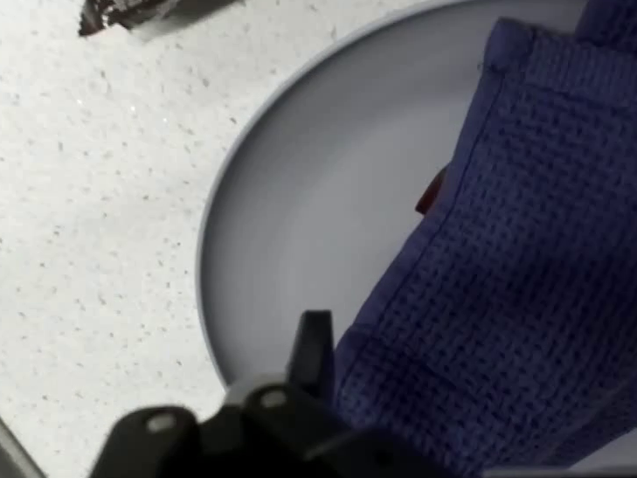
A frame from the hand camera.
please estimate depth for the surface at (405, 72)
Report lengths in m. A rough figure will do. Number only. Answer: 0.22
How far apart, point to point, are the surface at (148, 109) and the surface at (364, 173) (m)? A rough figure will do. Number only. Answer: 0.09
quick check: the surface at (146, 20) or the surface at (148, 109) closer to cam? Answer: surface at (146, 20)
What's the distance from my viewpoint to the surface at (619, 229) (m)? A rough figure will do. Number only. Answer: 0.18
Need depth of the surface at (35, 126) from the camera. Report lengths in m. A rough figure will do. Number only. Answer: 0.27
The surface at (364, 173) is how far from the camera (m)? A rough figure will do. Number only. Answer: 0.24
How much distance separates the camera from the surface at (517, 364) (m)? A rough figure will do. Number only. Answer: 0.19
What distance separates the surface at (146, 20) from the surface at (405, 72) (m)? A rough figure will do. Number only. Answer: 0.09
